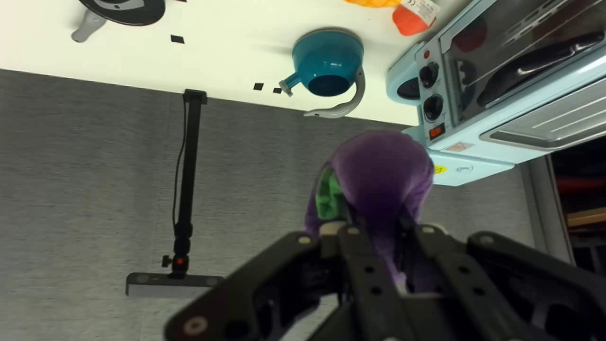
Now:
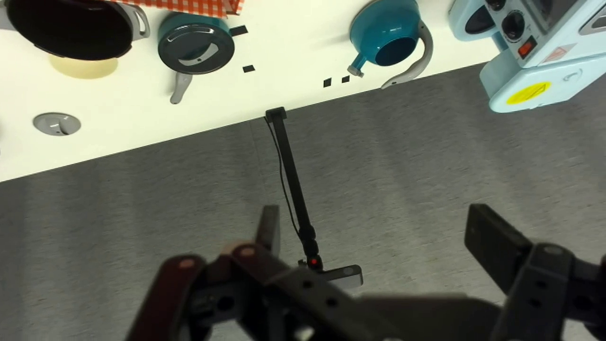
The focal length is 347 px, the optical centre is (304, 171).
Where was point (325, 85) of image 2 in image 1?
[255, 88]
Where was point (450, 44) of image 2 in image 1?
[381, 98]
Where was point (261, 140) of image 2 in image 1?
[177, 114]
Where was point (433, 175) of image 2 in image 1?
hidden
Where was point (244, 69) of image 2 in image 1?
[172, 37]
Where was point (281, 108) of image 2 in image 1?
[203, 92]
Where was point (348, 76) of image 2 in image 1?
[280, 88]
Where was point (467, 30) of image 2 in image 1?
[398, 92]
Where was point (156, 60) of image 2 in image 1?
out of view
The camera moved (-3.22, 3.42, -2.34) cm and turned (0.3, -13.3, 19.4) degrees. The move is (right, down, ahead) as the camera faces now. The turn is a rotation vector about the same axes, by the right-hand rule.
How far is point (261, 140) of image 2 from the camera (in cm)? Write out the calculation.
In image 1: (177, 114)
Lens distortion: small
With the camera's turn undone = (177, 114) rotated by (-0.3, 13.3, -19.4) degrees = (251, 149)
Parallax in x = 251 - 261 = -10 px
Pixels from centre = 251 - 304 = -53 px
Depth = (focal length * move right - pixels from centre * move ahead) / parallax = (347 * (-3.22) - (-53) * (-2.34)) / (-10) = (-1117.34 - 124.02) / (-10) = -1241.36 / (-10) = 124.1 cm
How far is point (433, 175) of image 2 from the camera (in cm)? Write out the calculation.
In image 1: hidden, so can't triangulate
Depth by eye: about 115.4 cm
